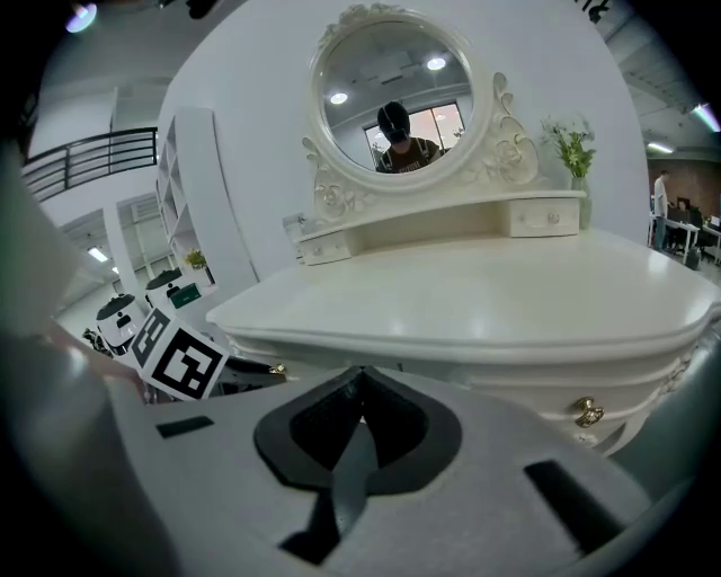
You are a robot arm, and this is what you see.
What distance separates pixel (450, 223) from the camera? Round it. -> Looks like 39 centimeters.
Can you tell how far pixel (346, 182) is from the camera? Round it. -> Estimated at 47 centimeters.
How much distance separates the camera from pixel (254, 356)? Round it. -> That's 28 centimeters.
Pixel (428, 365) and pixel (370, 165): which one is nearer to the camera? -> The closer one is pixel (428, 365).
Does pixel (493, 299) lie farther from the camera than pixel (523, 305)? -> yes
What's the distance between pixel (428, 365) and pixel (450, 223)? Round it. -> Around 37 centimeters.
